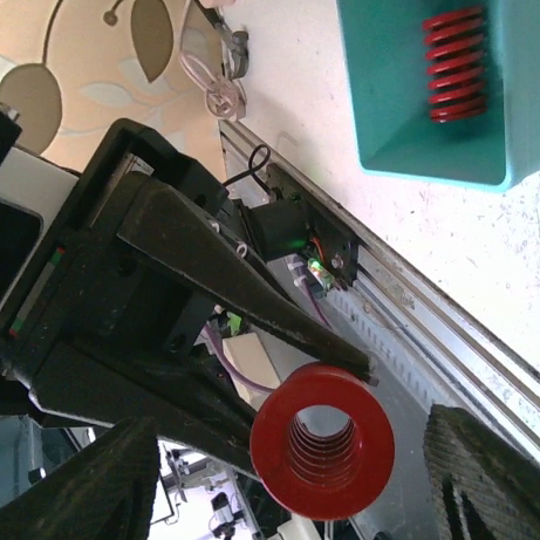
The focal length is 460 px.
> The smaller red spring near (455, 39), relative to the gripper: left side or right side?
Right for the smaller red spring near (455, 39).
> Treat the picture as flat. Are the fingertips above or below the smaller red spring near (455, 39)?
In the picture, the fingertips are below the smaller red spring near (455, 39).
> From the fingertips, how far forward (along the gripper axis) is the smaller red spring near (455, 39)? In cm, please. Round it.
Close to 19 centimetres.
